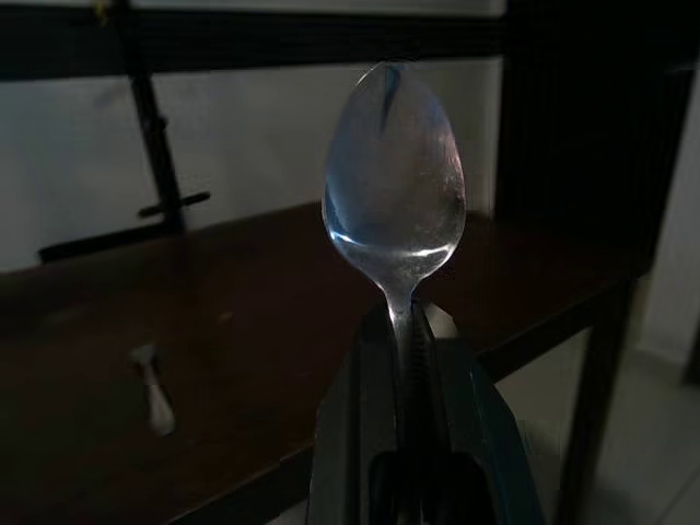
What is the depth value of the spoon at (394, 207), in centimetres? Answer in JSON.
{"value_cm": 12.0}

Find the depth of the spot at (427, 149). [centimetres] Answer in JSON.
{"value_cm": 12.3}

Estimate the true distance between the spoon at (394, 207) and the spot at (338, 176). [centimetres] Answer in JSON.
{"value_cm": 1.8}

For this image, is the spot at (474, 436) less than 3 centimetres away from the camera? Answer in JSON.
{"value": false}

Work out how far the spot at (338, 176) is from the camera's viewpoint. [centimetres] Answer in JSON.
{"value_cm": 12.5}

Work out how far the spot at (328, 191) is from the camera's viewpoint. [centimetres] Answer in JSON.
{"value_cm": 12.7}

